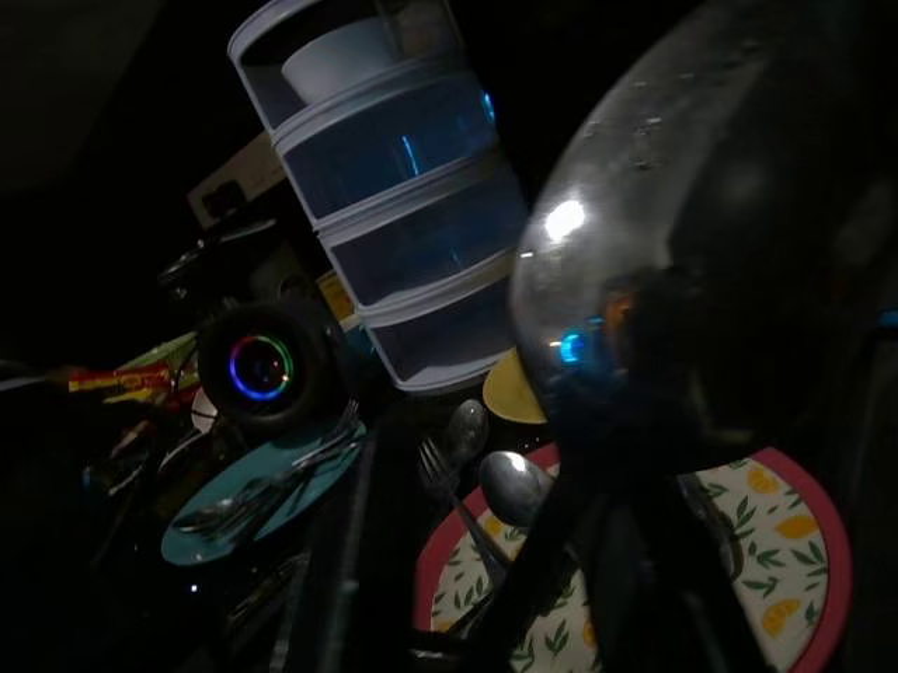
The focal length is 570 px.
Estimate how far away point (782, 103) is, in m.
0.079
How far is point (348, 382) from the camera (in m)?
0.651
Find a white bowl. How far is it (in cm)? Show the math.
Position in the image: (354, 52)
Edge pixels: (289, 83), (387, 36)
Size in the image = √((387 − 289)² + (83 − 36)²) = 109 px
Real size ≈ 10.8 cm
Distance from the camera = focal length × real size / size in the image = 570 × 10.8 / 109 = 56.5 cm
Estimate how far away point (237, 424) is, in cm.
63.8
